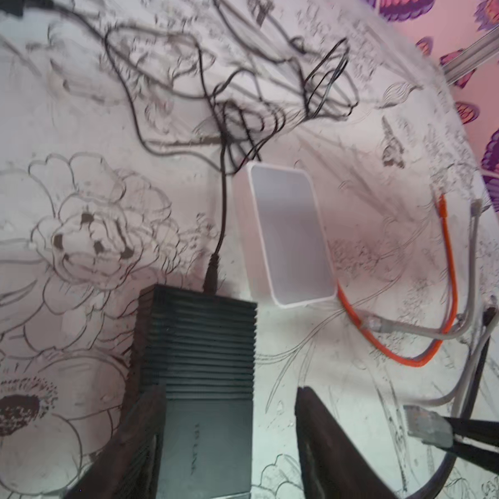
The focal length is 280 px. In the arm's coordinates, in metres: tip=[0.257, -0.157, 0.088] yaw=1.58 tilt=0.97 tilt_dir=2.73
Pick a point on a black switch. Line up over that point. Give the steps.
Black switch: pixel (196, 335)
Spot straight below the gripper: (154, 390)
Error right in the picture ≈ 0.011 m
Error up in the picture ≈ 0.025 m
Picture right, in the arm's axes = (cos(yaw), sin(yaw)) = (cos(1.58), sin(1.58)) = (-0.009, 1.000)
Picture up, in the arm's axes = (-sin(yaw), cos(yaw)) = (-1.000, -0.009)
Move = error right × picture right + error up × picture up = 0.011 × (-0.009, 1.000) + 0.025 × (-1.000, -0.009) = (-0.025, 0.011) m
Target = tip + move = (0.257, -0.157) + (-0.025, 0.011) = (0.232, -0.146) m
Distance to move = √((-0.025)² + 0.011²) = 0.027 m
Lined up to begin with (within 0.02 m)? 0.027 ≥ 0.02, so no
